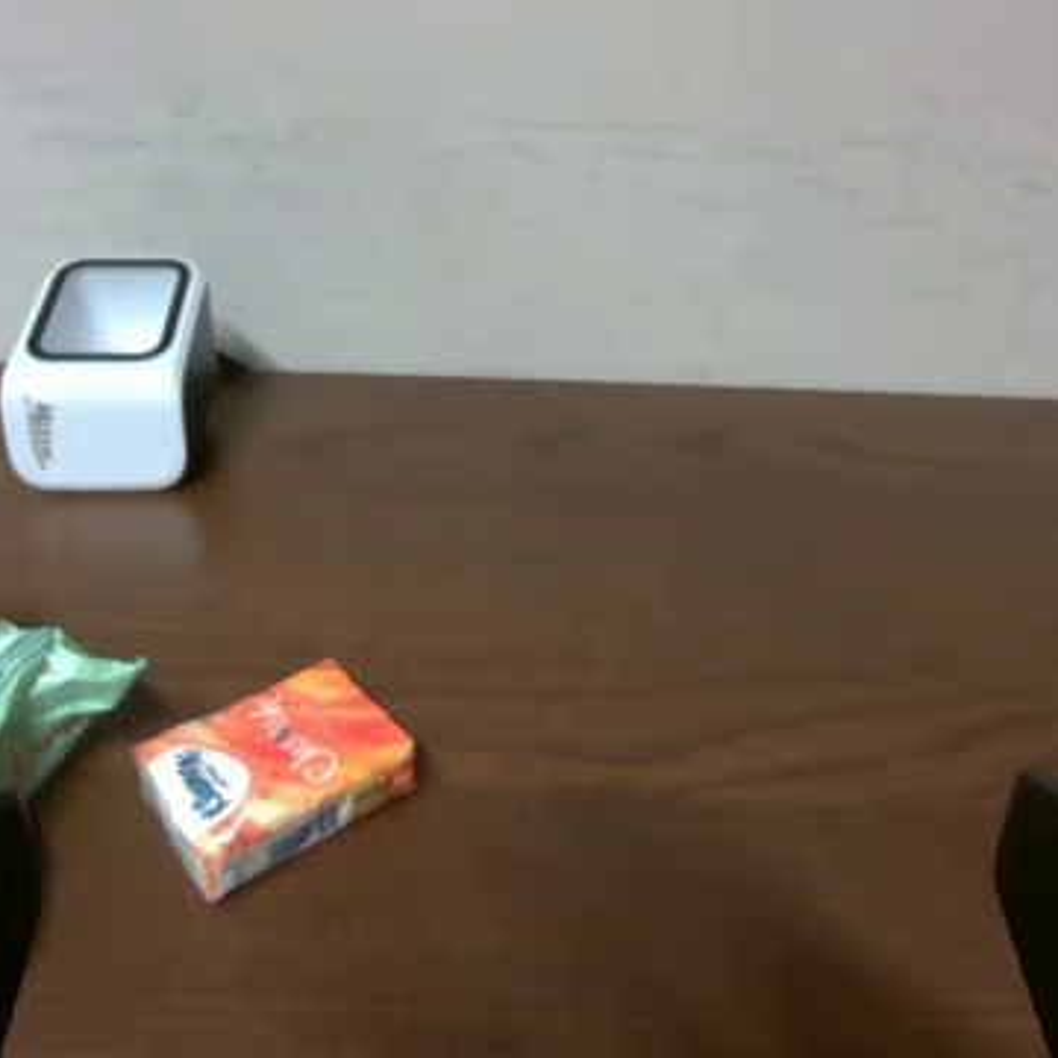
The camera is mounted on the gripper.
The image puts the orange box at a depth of 11.2 inches.
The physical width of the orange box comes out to 2.9 inches.
